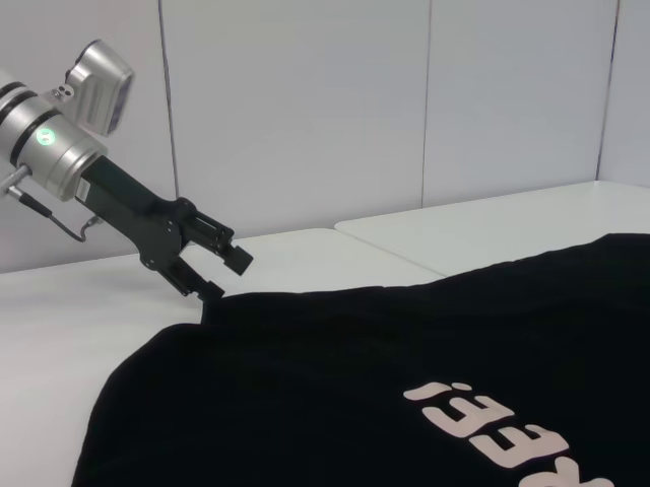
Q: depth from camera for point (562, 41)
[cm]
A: 104.0 centimeters
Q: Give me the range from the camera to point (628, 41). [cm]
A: 107.8 centimeters
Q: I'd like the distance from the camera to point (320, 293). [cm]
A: 59.4 centimeters
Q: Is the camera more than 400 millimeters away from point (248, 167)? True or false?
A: true
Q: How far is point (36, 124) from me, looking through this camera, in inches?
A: 20.3 inches
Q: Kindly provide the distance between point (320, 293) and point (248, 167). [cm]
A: 29.6 centimeters
